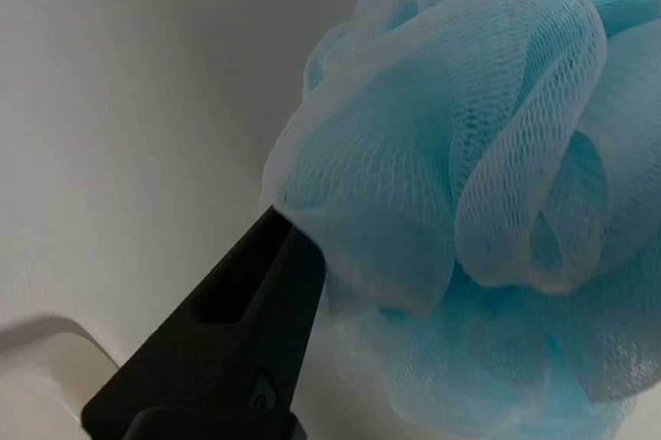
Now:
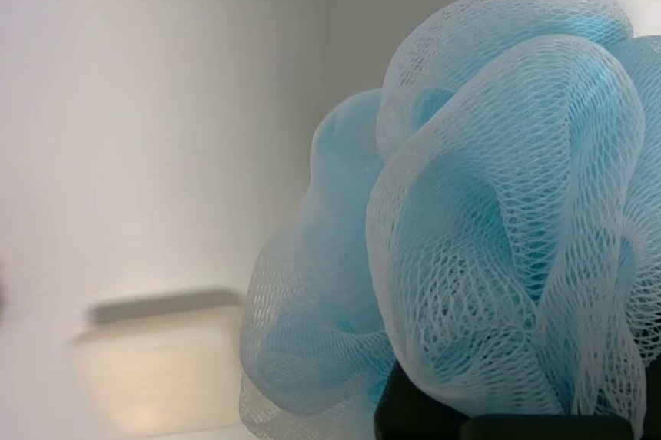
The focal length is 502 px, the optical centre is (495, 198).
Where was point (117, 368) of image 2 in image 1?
out of view
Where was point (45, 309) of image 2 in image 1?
out of view
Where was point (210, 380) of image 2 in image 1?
[28, 437]
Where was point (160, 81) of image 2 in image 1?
out of view
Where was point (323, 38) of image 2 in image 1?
out of view
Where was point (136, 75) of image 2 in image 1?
out of view
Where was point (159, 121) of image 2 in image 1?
out of view
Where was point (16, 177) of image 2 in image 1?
out of view
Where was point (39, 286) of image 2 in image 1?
out of view
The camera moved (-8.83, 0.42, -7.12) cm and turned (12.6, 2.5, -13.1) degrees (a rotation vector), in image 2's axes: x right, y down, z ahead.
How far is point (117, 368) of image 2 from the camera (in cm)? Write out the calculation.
In image 1: out of view, so can't triangulate
Depth by eye ≈ 25.4 cm
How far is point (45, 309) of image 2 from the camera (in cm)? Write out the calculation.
In image 1: out of view, so can't triangulate
Depth by eye ≈ 27.6 cm
